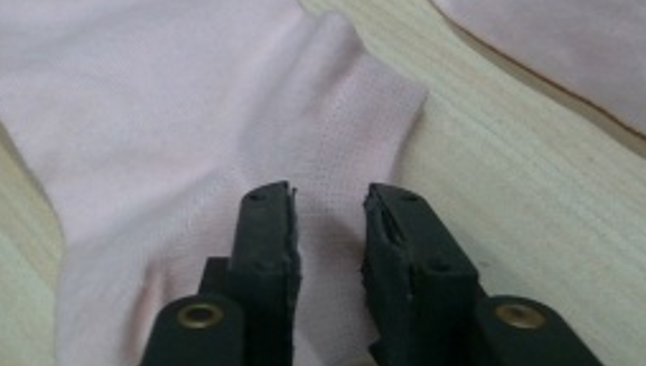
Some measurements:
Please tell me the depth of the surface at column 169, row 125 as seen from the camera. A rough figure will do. 13 cm
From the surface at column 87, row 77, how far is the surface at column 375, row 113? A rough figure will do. 7 cm
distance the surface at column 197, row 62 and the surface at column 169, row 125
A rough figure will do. 2 cm
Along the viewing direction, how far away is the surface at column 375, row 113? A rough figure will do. 13 cm
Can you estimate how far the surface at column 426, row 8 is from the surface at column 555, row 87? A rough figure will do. 4 cm
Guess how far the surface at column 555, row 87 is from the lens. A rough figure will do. 13 cm
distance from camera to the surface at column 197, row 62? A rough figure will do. 14 cm
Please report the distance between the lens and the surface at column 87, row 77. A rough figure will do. 14 cm
